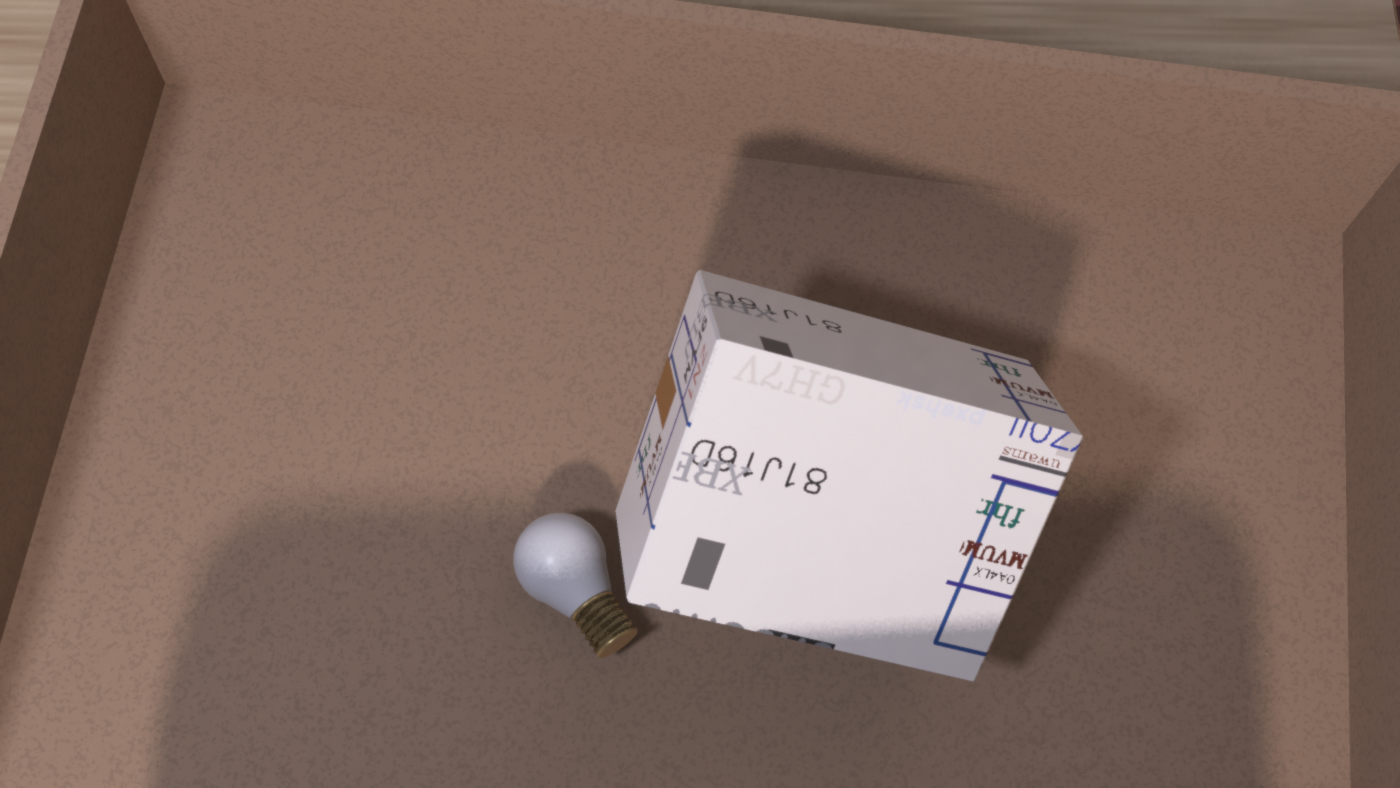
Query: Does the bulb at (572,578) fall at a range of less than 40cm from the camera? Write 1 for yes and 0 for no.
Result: 0
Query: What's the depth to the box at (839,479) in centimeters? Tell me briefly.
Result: It's about 43.3cm away.
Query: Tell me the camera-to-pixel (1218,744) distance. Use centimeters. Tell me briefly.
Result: About 49.2cm from the camera.
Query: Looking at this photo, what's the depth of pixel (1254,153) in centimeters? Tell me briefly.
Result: I'd say 52.0cm.
